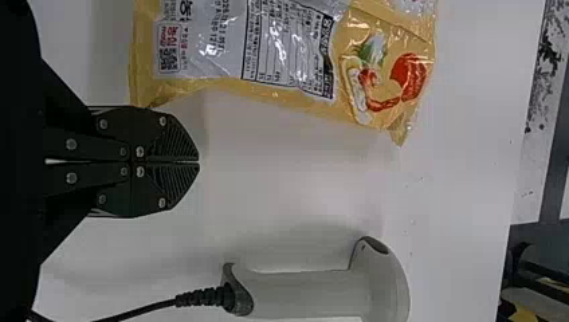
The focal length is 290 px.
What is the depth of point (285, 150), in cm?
25.0
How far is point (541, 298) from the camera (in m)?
1.832
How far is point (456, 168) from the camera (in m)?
0.359
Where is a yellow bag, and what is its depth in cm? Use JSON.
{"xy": [295, 46], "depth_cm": 18.0}
